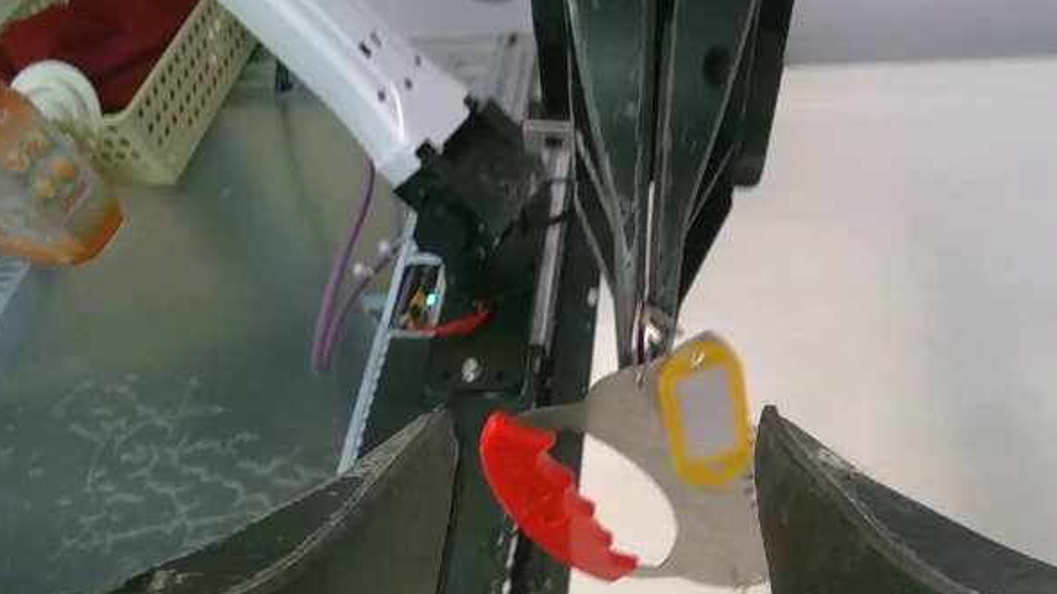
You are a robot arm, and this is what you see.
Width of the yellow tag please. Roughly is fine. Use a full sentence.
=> In reality, the yellow tag is 2cm wide.
